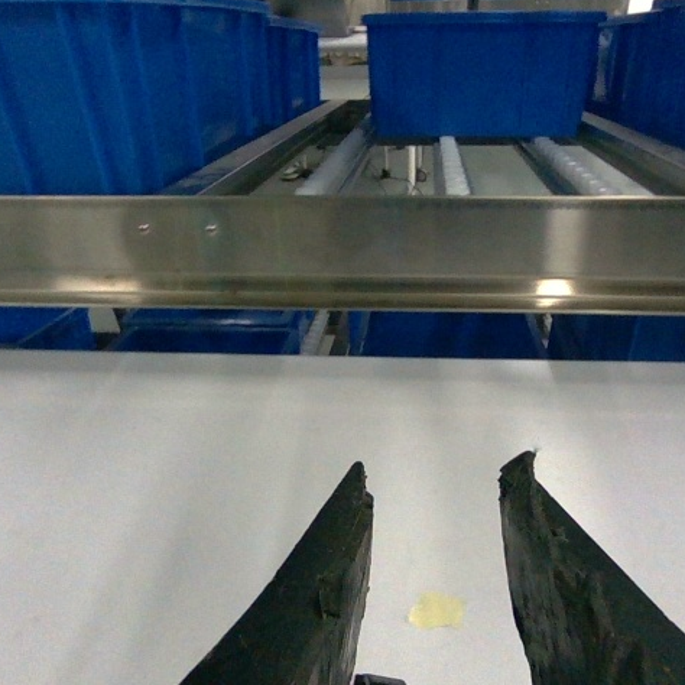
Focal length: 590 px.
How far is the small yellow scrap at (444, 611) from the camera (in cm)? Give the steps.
Real span ~ 3.3 cm
Endpoints: (411, 611), (464, 611)
Apparent span = 464 - 411 = 53 px
Distance = focal length * real span / apparent span = 590 * 3.3 / 53 = 36.7 cm
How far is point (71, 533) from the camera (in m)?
0.419
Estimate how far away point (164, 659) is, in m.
0.347
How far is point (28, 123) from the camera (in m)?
0.452
